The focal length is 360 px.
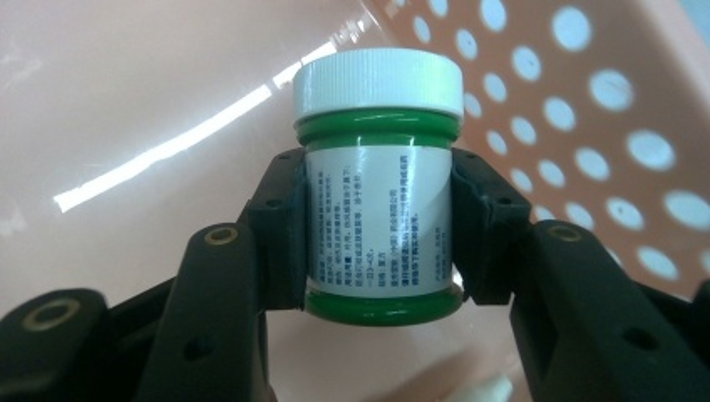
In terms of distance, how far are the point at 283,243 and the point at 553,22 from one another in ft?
0.246

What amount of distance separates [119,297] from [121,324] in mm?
76

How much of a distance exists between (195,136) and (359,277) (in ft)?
0.284

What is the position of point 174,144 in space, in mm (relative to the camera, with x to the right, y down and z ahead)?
(-65, -20, 132)

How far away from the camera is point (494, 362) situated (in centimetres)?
13.9

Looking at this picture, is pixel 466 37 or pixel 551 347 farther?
pixel 466 37

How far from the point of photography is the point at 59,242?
0.416 ft

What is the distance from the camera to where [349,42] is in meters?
0.138

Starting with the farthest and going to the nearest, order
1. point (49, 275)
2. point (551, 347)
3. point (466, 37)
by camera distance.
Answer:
point (49, 275) → point (466, 37) → point (551, 347)

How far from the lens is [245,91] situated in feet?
0.442

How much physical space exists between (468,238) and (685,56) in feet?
0.169

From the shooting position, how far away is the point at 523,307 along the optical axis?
7.6cm

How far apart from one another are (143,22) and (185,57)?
0.065 ft

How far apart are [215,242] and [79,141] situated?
0.093 metres

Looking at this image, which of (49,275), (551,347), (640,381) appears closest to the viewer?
(640,381)

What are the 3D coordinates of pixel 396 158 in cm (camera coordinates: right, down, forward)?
(1.0, -1.0, 8.5)

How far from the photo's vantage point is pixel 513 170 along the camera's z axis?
0.122 metres

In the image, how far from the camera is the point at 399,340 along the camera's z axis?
0.136 m

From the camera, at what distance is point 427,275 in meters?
0.088

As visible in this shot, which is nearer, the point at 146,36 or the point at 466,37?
the point at 466,37

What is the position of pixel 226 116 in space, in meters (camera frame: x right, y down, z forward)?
(-0.047, -0.031, 0.134)

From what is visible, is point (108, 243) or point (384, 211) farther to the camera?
point (108, 243)

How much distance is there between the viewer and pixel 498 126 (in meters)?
0.115
